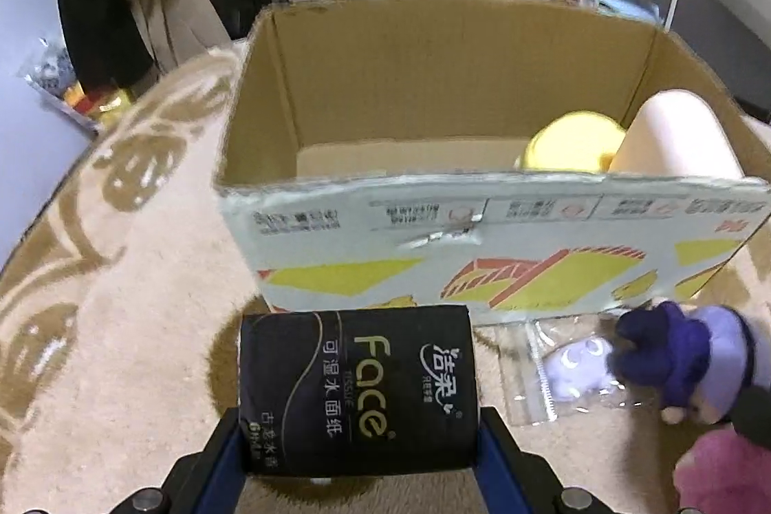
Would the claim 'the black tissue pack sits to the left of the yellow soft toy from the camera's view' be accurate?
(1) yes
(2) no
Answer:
(1) yes
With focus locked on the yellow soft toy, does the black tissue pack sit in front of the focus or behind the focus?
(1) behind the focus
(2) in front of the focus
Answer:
(2) in front of the focus
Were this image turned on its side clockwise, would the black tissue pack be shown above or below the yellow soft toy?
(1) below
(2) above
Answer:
(2) above
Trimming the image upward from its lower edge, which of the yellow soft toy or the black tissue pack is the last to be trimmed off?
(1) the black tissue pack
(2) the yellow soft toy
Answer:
(2) the yellow soft toy
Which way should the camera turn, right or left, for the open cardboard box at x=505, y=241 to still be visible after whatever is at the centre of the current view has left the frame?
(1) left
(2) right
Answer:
(2) right
